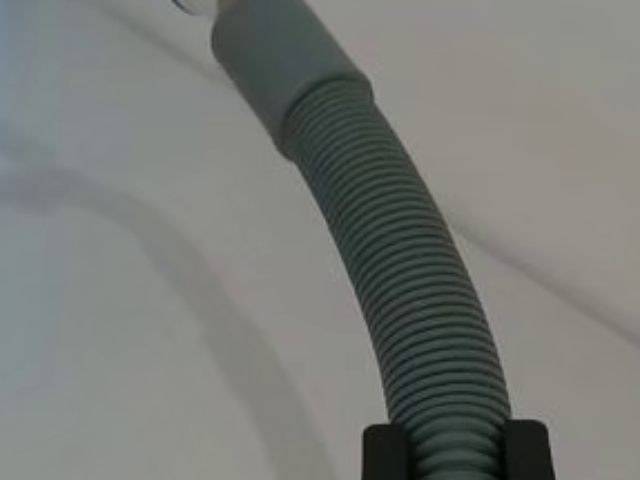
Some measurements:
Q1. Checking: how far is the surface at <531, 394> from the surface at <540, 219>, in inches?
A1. It's about 5.7 inches.

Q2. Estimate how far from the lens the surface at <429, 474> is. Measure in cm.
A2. 15.4 centimetres.

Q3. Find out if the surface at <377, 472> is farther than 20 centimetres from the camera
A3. No.

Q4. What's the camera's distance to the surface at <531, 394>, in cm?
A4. Close to 42.2 centimetres.

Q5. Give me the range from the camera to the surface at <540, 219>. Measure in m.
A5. It's 0.533 metres away.

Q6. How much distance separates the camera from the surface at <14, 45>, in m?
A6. Looks like 0.661 metres.

